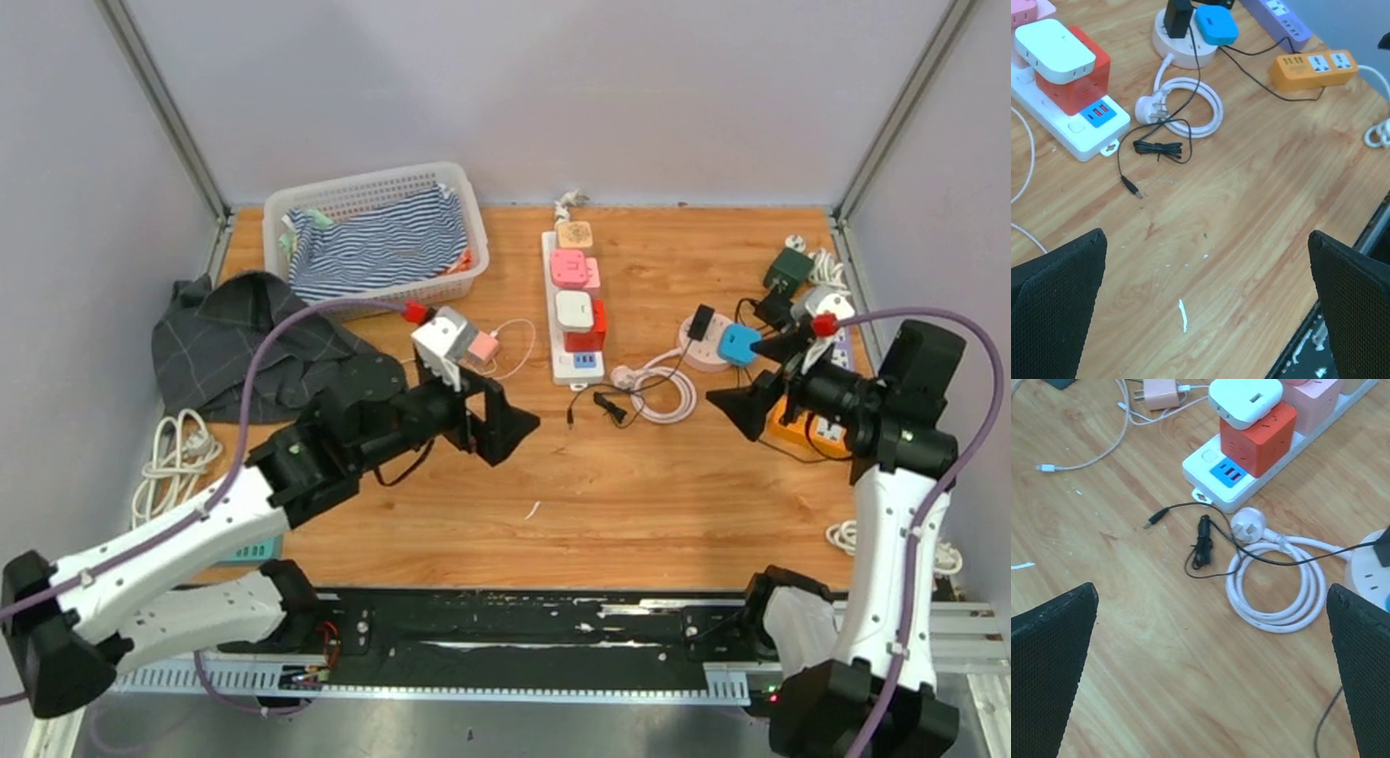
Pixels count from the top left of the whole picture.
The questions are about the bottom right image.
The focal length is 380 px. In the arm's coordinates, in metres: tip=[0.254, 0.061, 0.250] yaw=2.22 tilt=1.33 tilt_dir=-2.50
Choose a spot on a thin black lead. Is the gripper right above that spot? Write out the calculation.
Thin black lead: at (1201, 549)
Where the gripper would land: (1211, 676)
Error right in the image ≈ -0.012 m
Error up in the image ≈ 0.127 m
Image right, in the arm's axes = (cos(yaw), sin(yaw)) = (cos(2.22), sin(2.22)) = (-0.605, 0.797)
Image up, in the arm's axes = (-sin(yaw), cos(yaw)) = (-0.797, -0.605)
Move = error right * image right + error up * image up = -0.012 * (-0.605, 0.797) + 0.127 * (-0.797, -0.605) = (-0.094, -0.086) m
Goal = tip + move = (0.254, 0.061) + (-0.094, -0.086) = (0.160, -0.025) m
Distance to move = sqrt((-0.094)^2 + (-0.086)^2) = 0.127 m
Lined up (within 0.02 m)? 0.127 >= 0.02, so no
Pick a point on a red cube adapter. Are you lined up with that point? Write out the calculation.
Red cube adapter: at (1258, 439)
Where the gripper would land: (1211, 676)
Error right in the image ≈ 0.042 m
Error up in the image ≈ 0.209 m
Image right, in the arm's axes = (cos(yaw), sin(yaw)) = (cos(2.22), sin(2.22)) = (-0.605, 0.797)
Image up, in the arm's axes = (-sin(yaw), cos(yaw)) = (-0.797, -0.605)
Move = error right * image right + error up * image up = 0.042 * (-0.605, 0.797) + 0.209 * (-0.797, -0.605) = (-0.192, -0.093) m
Goal = tip + move = (0.254, 0.061) + (-0.192, -0.093) = (0.062, -0.032) m
Distance to move = sqrt((-0.192)^2 + (-0.093)^2) = 0.213 m
Lined up (within 0.02 m)? 0.213 >= 0.02, so no
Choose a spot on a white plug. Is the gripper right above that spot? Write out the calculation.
White plug: at (1245, 392)
Where the gripper would land: (1211, 676)
Error right in the image ≈ 0.029 m
Error up in the image ≈ 0.248 m
Image right, in the arm's axes = (cos(yaw), sin(yaw)) = (cos(2.22), sin(2.22)) = (-0.605, 0.797)
Image up, in the arm's axes = (-sin(yaw), cos(yaw)) = (-0.797, -0.605)
Move = error right * image right + error up * image up = 0.029 * (-0.605, 0.797) + 0.248 * (-0.797, -0.605) = (-0.215, -0.127) m
Goal = tip + move = (0.254, 0.061) + (-0.215, -0.127) = (0.039, -0.066) m
Distance to move = sqrt((-0.215)^2 + (-0.127)^2) = 0.250 m
Lined up (within 0.02 m)? 0.250 >= 0.02, so no
